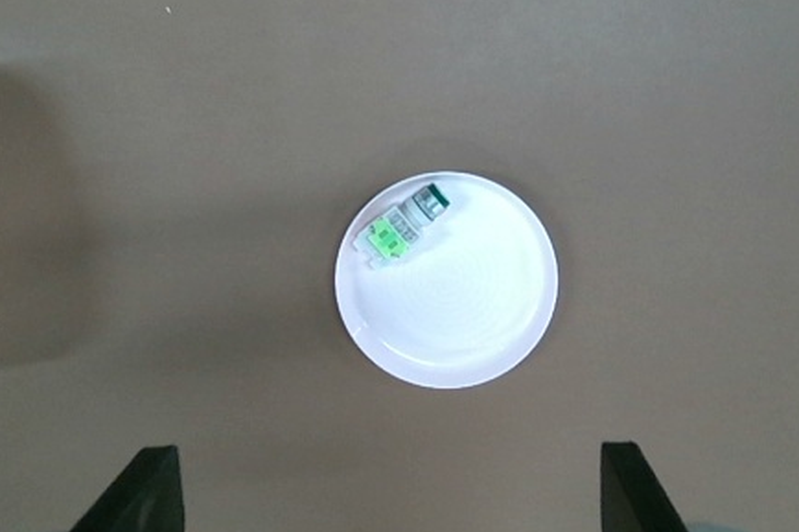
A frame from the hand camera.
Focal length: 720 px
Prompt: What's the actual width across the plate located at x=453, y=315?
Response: About 18.4 centimeters, judging by the image.

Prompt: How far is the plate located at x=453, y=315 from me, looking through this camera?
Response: Its depth is about 60.9 centimeters.

